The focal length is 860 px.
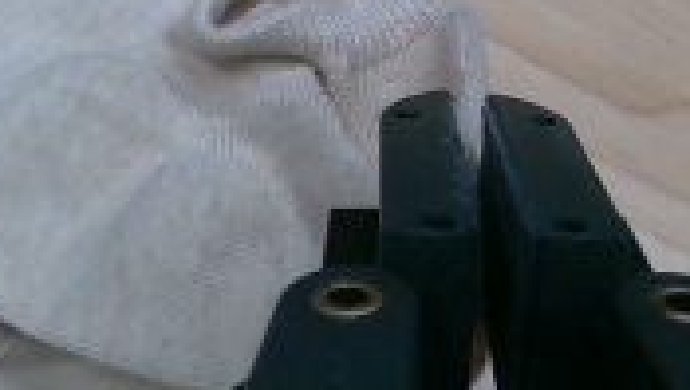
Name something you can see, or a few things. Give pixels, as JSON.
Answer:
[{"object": "cuff", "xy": [400, 41]}]

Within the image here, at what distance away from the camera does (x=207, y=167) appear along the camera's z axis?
0.121m

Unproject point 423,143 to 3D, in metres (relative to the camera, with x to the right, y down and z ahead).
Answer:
(0.008, -0.005, 0.088)

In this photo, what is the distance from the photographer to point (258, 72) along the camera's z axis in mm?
130

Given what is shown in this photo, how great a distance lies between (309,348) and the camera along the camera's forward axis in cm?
6.5

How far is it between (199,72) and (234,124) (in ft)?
0.043

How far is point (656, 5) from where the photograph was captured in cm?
18.8

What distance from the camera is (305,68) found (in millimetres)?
127

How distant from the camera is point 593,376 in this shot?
2.98 inches

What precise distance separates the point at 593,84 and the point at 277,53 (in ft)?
0.253

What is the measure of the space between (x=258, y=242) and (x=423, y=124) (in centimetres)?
3.2

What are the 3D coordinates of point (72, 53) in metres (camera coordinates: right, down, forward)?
(-0.044, -0.023, 0.139)

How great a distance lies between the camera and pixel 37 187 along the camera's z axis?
0.394 ft

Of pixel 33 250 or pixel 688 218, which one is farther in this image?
pixel 688 218

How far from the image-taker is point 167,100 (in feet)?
0.435

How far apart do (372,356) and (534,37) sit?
5.21 inches

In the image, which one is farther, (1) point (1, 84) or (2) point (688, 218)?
(2) point (688, 218)
